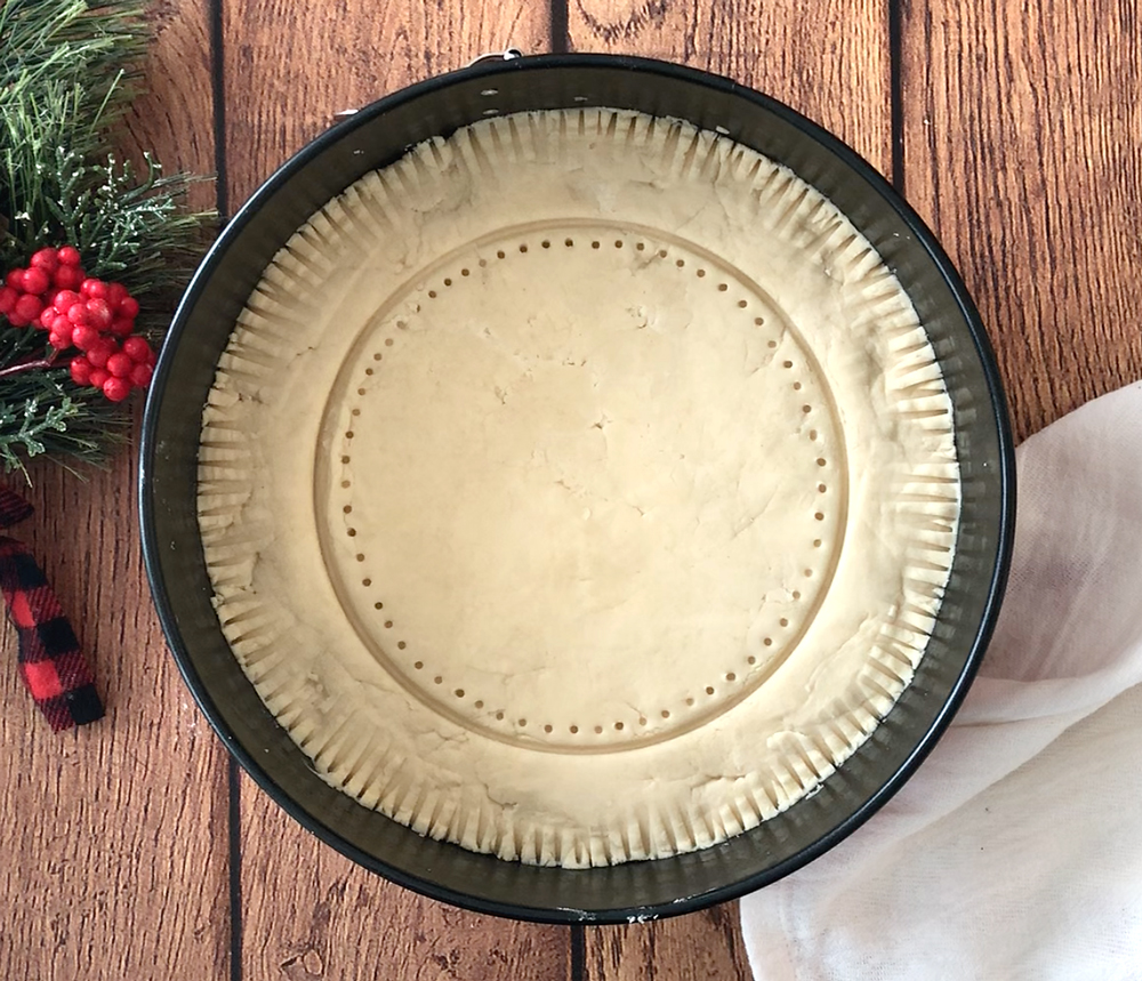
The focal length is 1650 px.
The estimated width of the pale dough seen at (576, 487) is 23.5 centimeters.
